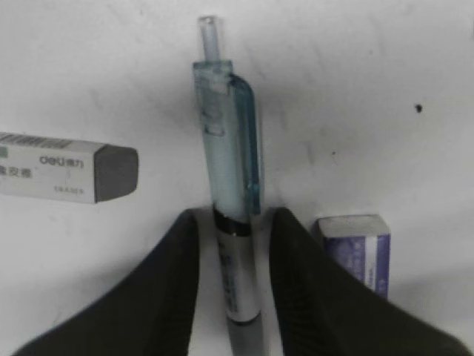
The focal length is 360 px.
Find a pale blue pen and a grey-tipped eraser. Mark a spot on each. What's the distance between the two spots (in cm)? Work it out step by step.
Pale blue pen: pixel (229, 193), depth ≈ 10.5 cm
Grey-tipped eraser: pixel (67, 166), depth ≈ 10.2 cm
Offset across the image ≈ 4.6 cm
Depth offset = 10.5 − 10.2 = 0.3 cm
Total distance = √(offset across the image² + depth offset²) = √(4.6² + 0.3²) = 4.6 cm
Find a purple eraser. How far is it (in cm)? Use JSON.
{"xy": [358, 248], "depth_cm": 10.7}
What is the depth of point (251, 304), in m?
0.121
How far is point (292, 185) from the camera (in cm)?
11.2
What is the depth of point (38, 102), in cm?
10.6
